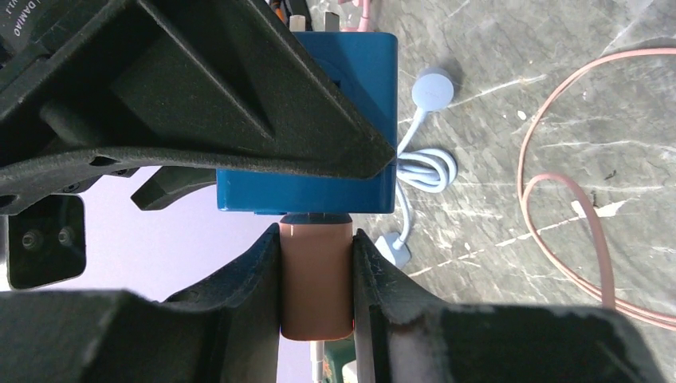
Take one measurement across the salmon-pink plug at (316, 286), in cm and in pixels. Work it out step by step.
Physical size ≈ 4.0 cm
Edges: (316, 223), (316, 341)
Size in the image = 341 - 223 = 118 px
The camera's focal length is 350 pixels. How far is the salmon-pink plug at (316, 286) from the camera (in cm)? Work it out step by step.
Depth = focal length × physical size / size in the image = 350 × 4.0 / 118 = 11.9 cm
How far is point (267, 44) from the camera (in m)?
0.100
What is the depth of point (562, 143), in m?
0.238
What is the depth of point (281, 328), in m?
0.118
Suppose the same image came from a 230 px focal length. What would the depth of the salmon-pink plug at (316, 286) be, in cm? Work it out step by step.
Depth = focal length × physical size / size in the image = 230 × 4.0 / 118 = 7.8 cm
